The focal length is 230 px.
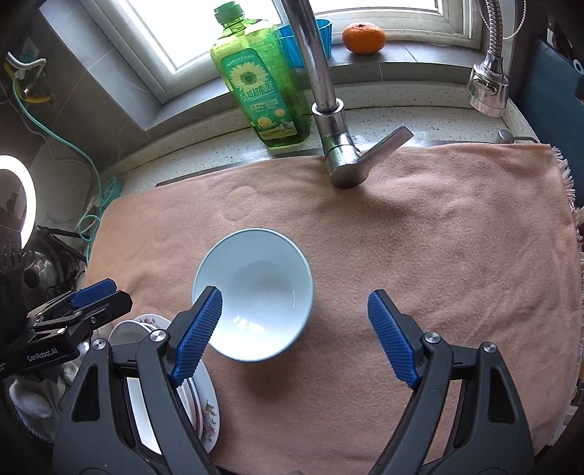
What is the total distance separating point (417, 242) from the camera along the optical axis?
7.83 inches

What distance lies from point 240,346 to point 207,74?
53.9 centimetres

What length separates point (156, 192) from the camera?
1.239ft

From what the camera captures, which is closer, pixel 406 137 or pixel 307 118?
pixel 406 137

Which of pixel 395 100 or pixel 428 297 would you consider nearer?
pixel 428 297

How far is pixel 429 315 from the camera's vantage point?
0.17 metres

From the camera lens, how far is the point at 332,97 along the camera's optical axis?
20.1cm

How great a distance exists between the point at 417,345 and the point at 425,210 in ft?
0.58

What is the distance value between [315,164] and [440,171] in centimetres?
15.7

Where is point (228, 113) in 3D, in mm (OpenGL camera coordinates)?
(-126, 227, -382)

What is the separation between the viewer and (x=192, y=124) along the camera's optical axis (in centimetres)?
41.3

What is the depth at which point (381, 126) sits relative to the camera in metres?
0.32

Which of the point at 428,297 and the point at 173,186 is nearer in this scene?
the point at 428,297

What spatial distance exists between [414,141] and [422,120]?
65 mm

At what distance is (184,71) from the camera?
392 mm

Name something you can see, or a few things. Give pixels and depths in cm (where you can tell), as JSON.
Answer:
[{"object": "faucet", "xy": [329, 110], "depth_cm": 21.4}, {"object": "ring light", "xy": [22, 205]}, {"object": "blue cup", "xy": [292, 52], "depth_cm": 28.1}]

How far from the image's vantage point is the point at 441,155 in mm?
222

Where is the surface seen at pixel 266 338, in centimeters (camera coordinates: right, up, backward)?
(-2.3, -9.5, -18.3)
